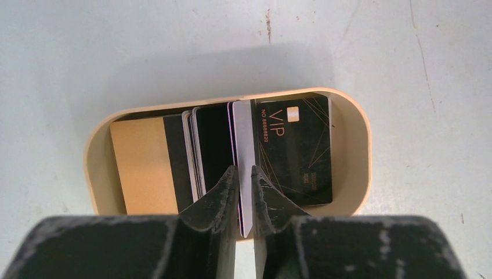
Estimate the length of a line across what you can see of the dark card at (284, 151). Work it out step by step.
Actual size ≈ 5.2 cm
Edges: (259, 153), (329, 150)
Size in pixels = √((329 − 259)² + (153 − 150)²) = 70 px
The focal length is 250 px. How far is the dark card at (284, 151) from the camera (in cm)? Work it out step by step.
Distance = focal length × actual size / size in pixels = 250 × 5.2 / 70 = 18.6 cm
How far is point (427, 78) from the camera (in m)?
0.205
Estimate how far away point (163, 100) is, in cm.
19.5
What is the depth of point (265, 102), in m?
0.174
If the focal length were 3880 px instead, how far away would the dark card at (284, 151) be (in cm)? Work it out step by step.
Distance = focal length × actual size / size in pixels = 3880 × 5.2 / 70 = 288.2 cm
